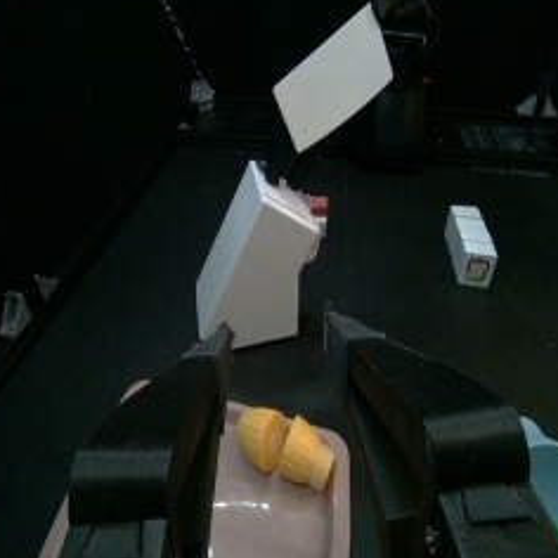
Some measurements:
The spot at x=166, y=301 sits 51cm from the camera.
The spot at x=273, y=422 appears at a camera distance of 34cm.
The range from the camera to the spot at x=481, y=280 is 53cm.
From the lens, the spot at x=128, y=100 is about 69cm away.
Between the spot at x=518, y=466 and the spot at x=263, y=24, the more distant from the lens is the spot at x=263, y=24.
